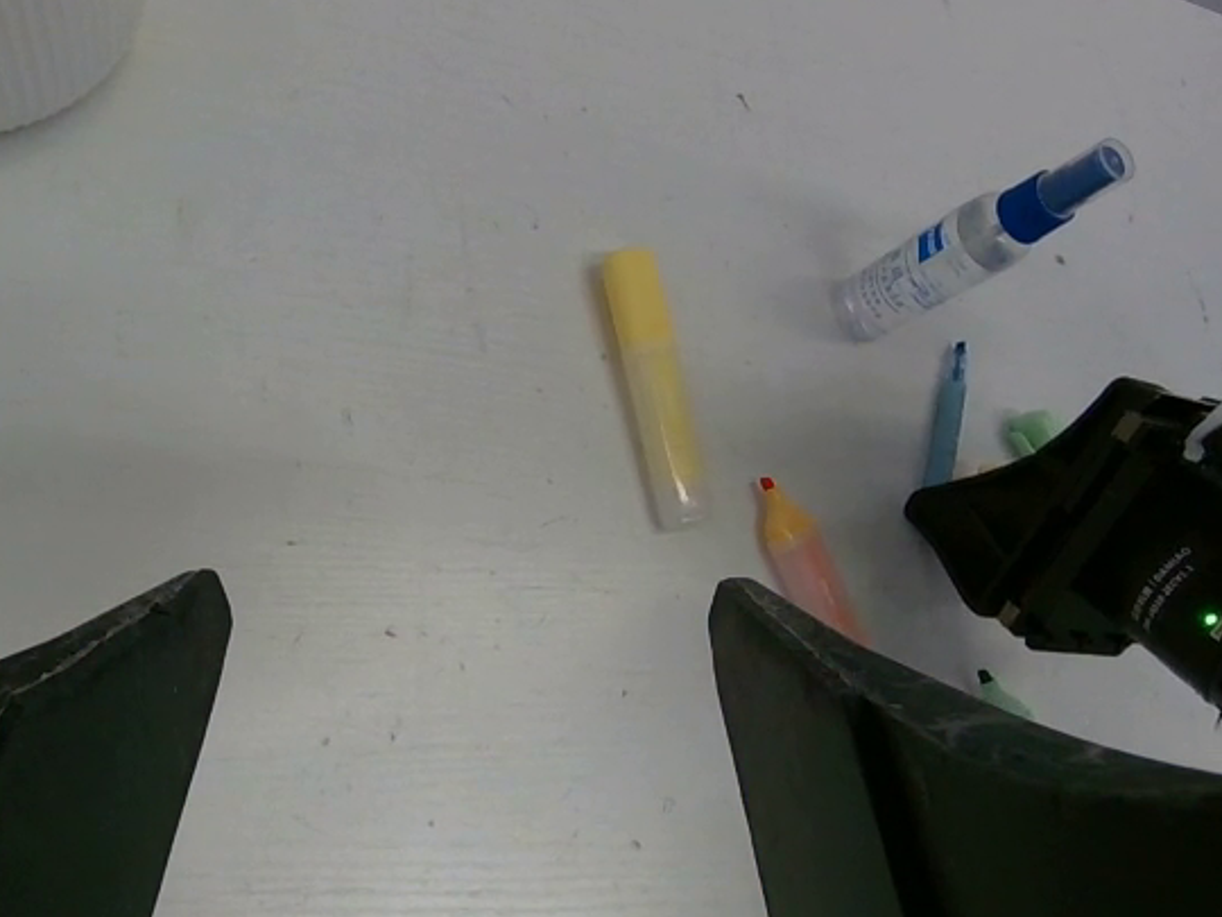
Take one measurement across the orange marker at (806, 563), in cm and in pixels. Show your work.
True span ~ 2.4 cm
Opposite edges: (777, 577), (829, 553)
Apparent span = sqrt((829 - 777)**2 + (577 - 553)**2) = 57 px
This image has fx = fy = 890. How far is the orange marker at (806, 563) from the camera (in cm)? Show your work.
Distance = focal length * true span / apparent span = 890 * 2.4 / 57 = 37.5 cm
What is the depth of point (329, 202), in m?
0.347
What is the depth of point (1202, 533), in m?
0.275
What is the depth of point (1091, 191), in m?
0.316
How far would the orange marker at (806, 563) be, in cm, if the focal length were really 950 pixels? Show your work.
Distance = focal length * true span / apparent span = 950 * 2.4 / 57 = 40.0 cm
